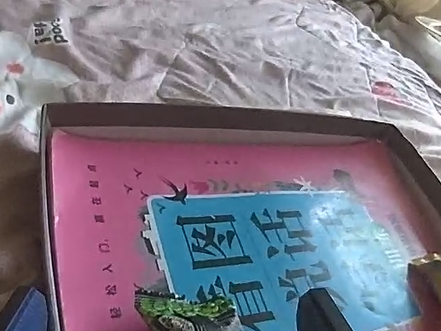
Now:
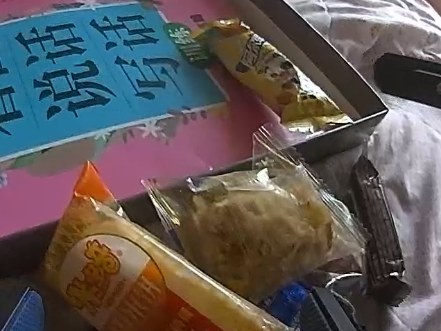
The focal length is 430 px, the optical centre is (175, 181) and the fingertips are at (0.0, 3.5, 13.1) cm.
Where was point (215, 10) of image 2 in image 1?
[404, 209]
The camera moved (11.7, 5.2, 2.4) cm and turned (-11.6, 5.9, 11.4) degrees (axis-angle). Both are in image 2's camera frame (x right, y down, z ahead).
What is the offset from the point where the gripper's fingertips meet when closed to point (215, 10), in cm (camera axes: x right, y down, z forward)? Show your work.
Match in image 1: (404, 209)
Lens distortion: too large to triangulate
Depth ≈ 29.9 cm
Right of the camera ≈ 2.9 cm
Down from the camera ≈ -12.6 cm
From the fingertips = (right, down, depth) - fingertips = (2.9, -12.6, 29.9) - (0.0, 3.5, 13.1) = (2.9, -16.1, 16.8) cm
Between the fingers? no
